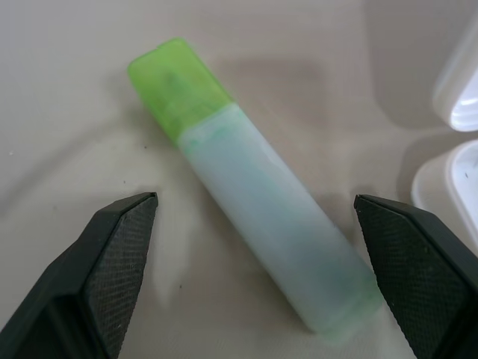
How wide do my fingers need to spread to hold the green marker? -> 1.0 inches
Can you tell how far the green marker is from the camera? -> 3.5 inches
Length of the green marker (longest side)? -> 4.4 inches
